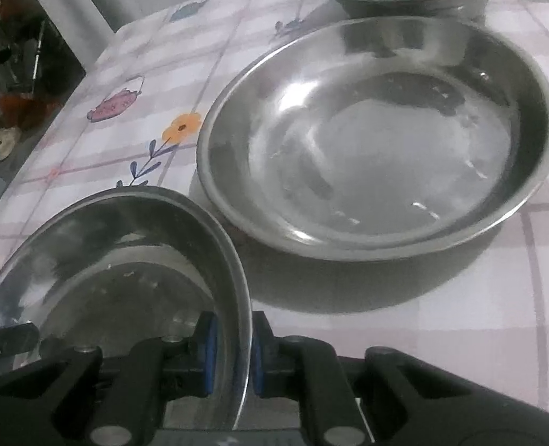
Checking: how far is pixel (36, 194) from my camera right now? Reply in plain English.
That's 0.335 m.
Find the distance between pixel (204, 167) and the wide shallow steel plate located at (376, 143). Reply in plain English.
Roughly 0.099 m.
Is pixel (528, 401) out past 0.05 m from the camera?
yes
What distance separates pixel (36, 194) from pixel (387, 223)? Reply in plain English.
0.321 m or so.
What is the Euclidean distance between pixel (63, 332) and pixel (501, 297)? Reply in plain English.
About 0.219 m, straight-line.
Estimate the true distance between pixel (115, 401) and pixel (528, 401). Reply in plain English.
~0.142 m
Depth to the wide shallow steel plate located at (376, 143), please. Reply in plain English.
Its depth is about 0.222 m.
Compute the depth of pixel (115, 401) in camera coordinates. Reply in plain English.
0.063 m, roughly.
